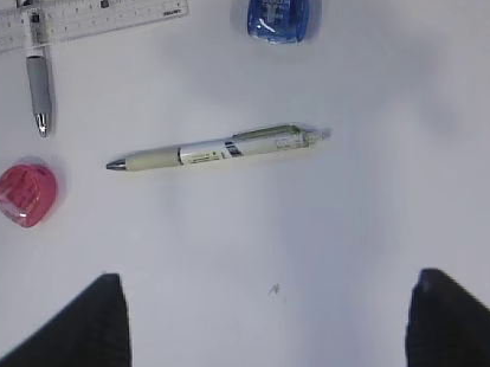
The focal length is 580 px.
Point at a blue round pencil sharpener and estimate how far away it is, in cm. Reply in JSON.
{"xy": [279, 4], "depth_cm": 35.3}
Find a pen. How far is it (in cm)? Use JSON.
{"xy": [284, 137], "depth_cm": 36.1}
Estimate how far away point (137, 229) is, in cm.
39.5
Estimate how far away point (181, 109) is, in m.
0.388
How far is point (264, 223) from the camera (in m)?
0.374
